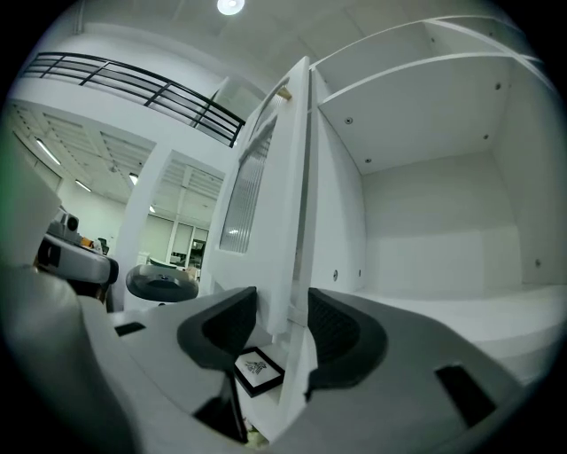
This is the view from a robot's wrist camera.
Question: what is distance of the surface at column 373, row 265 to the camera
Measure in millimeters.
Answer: 266

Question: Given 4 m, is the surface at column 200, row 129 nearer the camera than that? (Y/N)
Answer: Y

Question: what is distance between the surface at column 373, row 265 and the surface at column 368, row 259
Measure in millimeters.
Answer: 18

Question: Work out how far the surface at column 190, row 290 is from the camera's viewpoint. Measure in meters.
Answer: 0.723

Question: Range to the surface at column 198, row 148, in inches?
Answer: 55.0

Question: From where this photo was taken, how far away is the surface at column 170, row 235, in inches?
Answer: 160.8

